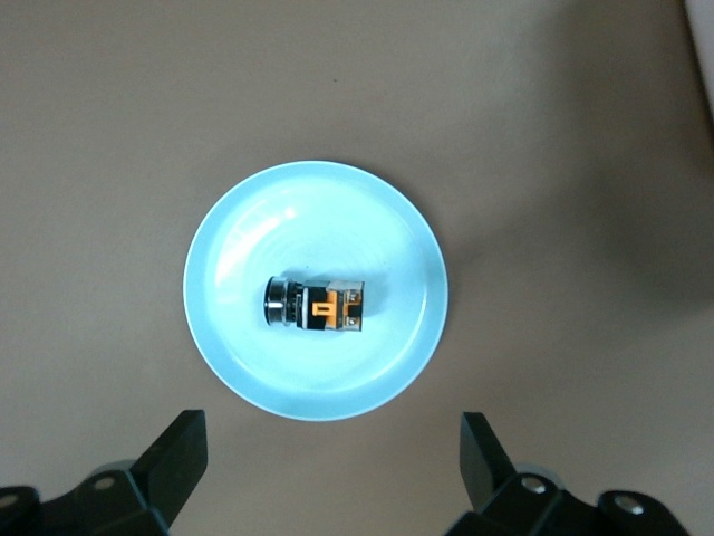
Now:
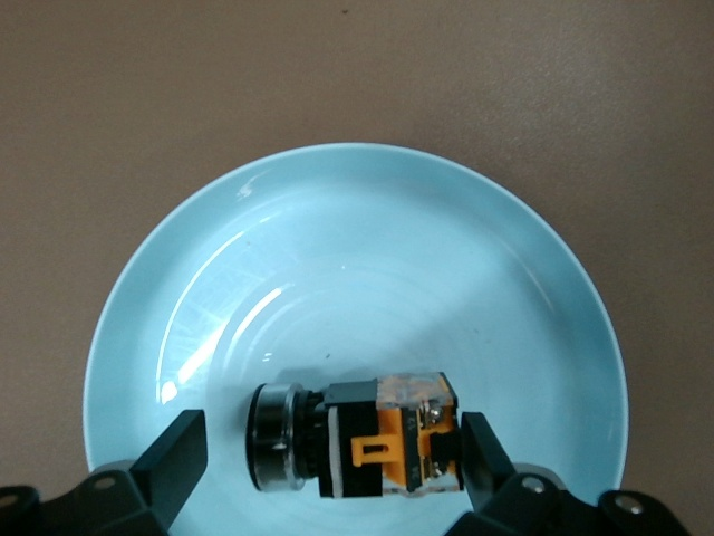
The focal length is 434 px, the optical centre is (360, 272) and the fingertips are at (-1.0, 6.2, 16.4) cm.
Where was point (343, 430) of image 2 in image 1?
[309, 299]
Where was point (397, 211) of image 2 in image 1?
[351, 197]
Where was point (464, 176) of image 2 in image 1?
[385, 187]
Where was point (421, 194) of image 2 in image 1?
[363, 191]
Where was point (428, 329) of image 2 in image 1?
[360, 259]
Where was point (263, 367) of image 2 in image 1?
[273, 268]
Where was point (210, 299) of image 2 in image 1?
[248, 230]
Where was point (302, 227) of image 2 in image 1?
[300, 198]
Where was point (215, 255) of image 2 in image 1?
[252, 208]
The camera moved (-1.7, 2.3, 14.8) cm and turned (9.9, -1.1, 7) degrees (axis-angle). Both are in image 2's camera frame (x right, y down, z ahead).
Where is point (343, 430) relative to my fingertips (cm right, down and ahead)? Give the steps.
Match in image 1: (309, 299)
Lens distortion: small
Without the rotation = (309, 299) rotated by (-9.9, 1.1, -7) degrees = (325, 381)
Disparity in y = 381 - 430 = -49 px
Pixels from centre = 381 - 272 = 109 px
Depth = (focal length * move down - pixels from centre * move ahead) / disparity = (434 * 2.3 - 109 * 14.8) / (-49) = (998.2 - 1613.2) / (-49) = -615 / (-49) = 12.6 cm
Right of the camera = (x - centre x) * depth / focal length = (343 - 360) * 12.6 / 434 = -0.5 cm
Down from the camera = (y - centre y) * depth / focal length = (430 - 272) * 12.6 / 434 = 4.6 cm
Offset = (right, down, depth) - fingertips = (-0.5, 4.6, 12.6) - (-1.0, 6.2, 16.4) = (0.5, -1.6, -3.8) cm
Between the fingers? no
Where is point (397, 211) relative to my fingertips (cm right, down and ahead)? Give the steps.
Match in image 1: (351, 197)
Lens distortion: small
Without the rotation = (351, 197) rotated by (-9.9, 1.1, -7) degrees = (355, 274)
Disparity in y = 274 - 211 = 63 px
Pixels from centre = 274 - 272 = 2 px
Depth = (focal length * move down - pixels from centre * move ahead) / disparity = (434 * 2.3 - 2 * 14.8) / 63 = (998.2 - 29.6) / 63 = 968.6 / 63 = 15.4 cm
Right of the camera = (x - centre x) * depth / focal length = (397 - 360) * 15.4 / 434 = 1.3 cm
Down from the camera = (y - centre y) * depth / focal length = (211 - 272) * 15.4 / 434 = -2.2 cm
Offset = (right, down, depth) - fingertips = (1.3, -2.2, 15.4) - (-1.0, 6.2, 16.4) = (2.3, -8.4, -1.0) cm
Between the fingers? no
